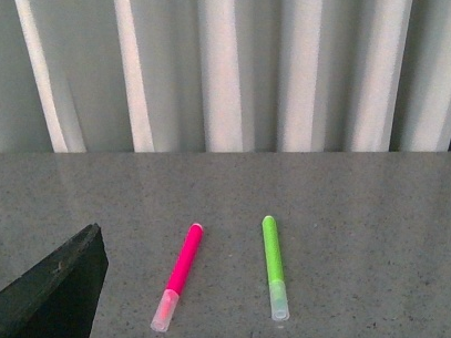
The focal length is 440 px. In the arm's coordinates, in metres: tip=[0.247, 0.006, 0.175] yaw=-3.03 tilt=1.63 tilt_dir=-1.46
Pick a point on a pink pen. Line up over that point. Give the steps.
Pink pen: at (173, 289)
Where the gripper would land: below the picture
Offset right in the picture ~ -0.081 m
Offset up in the picture ~ 0.230 m
Picture right, in the arm's axes = (cos(yaw), sin(yaw)) = (cos(-3.03), sin(-3.03)) = (-0.994, -0.111)
Picture up, in the arm's axes = (-sin(yaw), cos(yaw)) = (0.111, -0.994)
Move = offset right * picture right + offset up * picture up = -0.081 * (-0.994, -0.111) + 0.230 * (0.111, -0.994) = (0.106, -0.220) m
Target = tip + move = (0.247, 0.006) + (0.106, -0.220) = (0.353, -0.214) m
Length of the move = sqrt(0.106**2 + (-0.220)**2) = 0.244 m
Lined up already (within 0.02 m)? 0.244 >= 0.02, so no
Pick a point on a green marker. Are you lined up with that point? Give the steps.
Green marker: at (275, 268)
Where the gripper would land: below the picture
Offset right in the picture ~ 0.018 m
Offset up in the picture ~ 0.259 m
Picture right, in the arm's axes = (cos(yaw), sin(yaw)) = (cos(-3.03), sin(-3.03)) = (-0.994, -0.111)
Picture up, in the arm's axes = (-sin(yaw), cos(yaw)) = (0.111, -0.994)
Move = offset right * picture right + offset up * picture up = 0.018 * (-0.994, -0.111) + 0.259 * (0.111, -0.994) = (0.011, -0.259) m
Target = tip + move = (0.247, 0.006) + (0.011, -0.259) = (0.258, -0.253) m
Length of the move = sqrt(0.011**2 + (-0.259)**2) = 0.259 m
Lined up (within 0.02 m)? 0.259 >= 0.02, so no
